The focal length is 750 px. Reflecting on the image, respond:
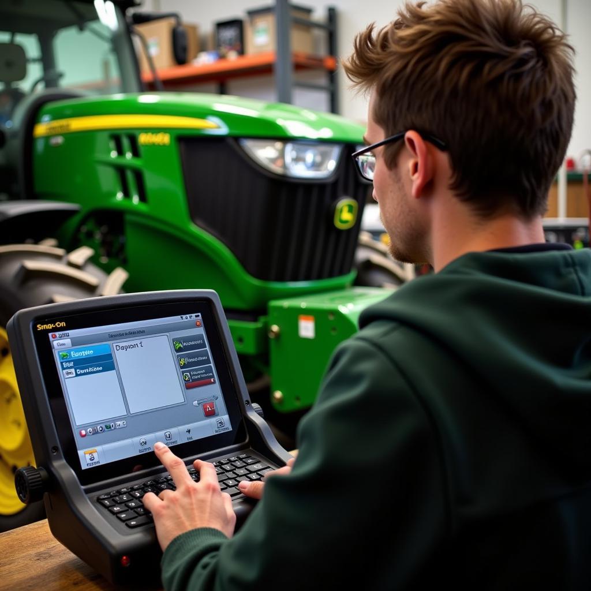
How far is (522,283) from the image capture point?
700 millimetres

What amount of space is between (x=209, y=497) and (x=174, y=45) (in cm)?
248

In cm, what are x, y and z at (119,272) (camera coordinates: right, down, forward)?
(-56, -7, 238)

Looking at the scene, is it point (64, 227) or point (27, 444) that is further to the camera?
point (64, 227)

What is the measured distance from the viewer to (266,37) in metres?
6.15

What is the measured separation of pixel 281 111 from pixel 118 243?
76 cm

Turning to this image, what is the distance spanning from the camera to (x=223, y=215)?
2.43 m

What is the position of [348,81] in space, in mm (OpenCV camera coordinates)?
(70, -285, 999)

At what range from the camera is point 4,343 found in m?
2.18

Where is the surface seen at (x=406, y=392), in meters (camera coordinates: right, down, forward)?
(0.09, 0.08, 0.63)

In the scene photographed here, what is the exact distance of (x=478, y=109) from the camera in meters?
0.73

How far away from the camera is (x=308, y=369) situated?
233 cm

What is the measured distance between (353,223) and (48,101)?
1.26m

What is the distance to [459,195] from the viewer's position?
0.76 m

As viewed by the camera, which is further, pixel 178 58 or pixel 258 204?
pixel 178 58

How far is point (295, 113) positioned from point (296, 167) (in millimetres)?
246

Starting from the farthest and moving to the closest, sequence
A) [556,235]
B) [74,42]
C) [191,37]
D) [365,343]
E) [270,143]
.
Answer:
[191,37]
[556,235]
[74,42]
[270,143]
[365,343]

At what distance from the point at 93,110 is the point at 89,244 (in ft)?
1.60

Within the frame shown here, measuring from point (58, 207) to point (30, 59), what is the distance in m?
0.67

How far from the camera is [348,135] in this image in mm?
2576

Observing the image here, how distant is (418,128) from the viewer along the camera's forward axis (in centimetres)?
77

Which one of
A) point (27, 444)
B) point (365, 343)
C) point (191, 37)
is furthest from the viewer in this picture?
point (191, 37)

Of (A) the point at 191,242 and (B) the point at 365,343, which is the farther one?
(A) the point at 191,242
